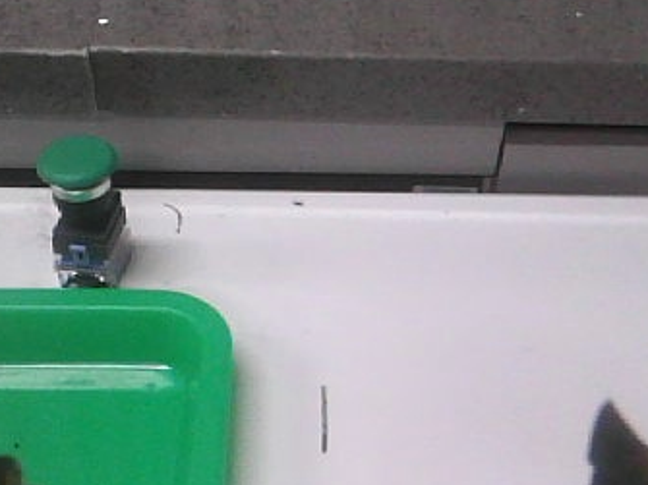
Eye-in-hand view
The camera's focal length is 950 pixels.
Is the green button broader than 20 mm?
Yes.
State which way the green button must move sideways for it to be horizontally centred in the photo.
Right.
